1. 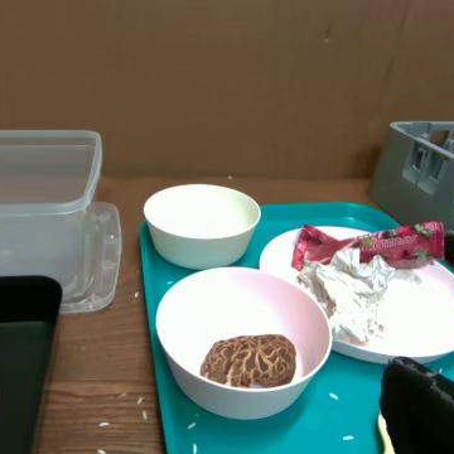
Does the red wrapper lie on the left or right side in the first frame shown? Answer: Right.
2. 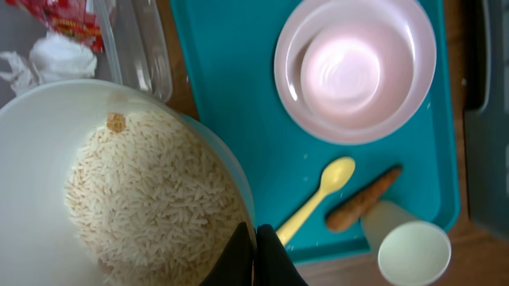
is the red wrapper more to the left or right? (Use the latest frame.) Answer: Left.
